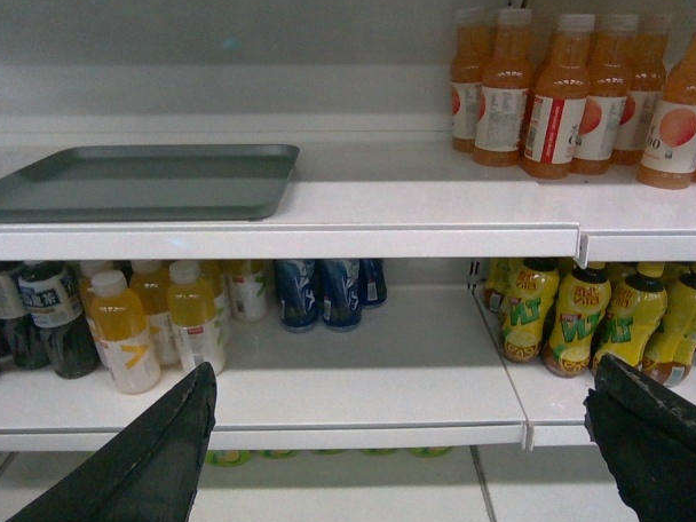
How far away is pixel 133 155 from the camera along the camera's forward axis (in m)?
0.685

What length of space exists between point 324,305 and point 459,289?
29.3 centimetres

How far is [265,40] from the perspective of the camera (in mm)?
707

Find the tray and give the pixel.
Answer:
[147,181]

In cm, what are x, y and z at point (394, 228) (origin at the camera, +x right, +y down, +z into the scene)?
(4.8, -3.4, 48.0)

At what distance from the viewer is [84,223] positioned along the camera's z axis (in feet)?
1.596

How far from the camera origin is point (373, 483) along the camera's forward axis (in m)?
0.822

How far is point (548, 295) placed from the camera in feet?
2.141

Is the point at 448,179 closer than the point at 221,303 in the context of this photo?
Yes

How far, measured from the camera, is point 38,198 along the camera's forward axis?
1.782ft

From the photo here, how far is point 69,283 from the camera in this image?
0.656 metres

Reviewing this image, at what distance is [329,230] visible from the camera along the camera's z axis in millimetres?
479

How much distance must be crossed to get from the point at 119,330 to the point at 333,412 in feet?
1.020

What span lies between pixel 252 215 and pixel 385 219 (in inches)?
5.50

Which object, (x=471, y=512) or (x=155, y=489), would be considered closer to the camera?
(x=155, y=489)

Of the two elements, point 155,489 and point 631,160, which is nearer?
point 155,489

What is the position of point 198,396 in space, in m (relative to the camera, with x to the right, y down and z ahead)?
(-0.029, 0.026, 0.088)

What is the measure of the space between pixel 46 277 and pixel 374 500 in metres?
0.629
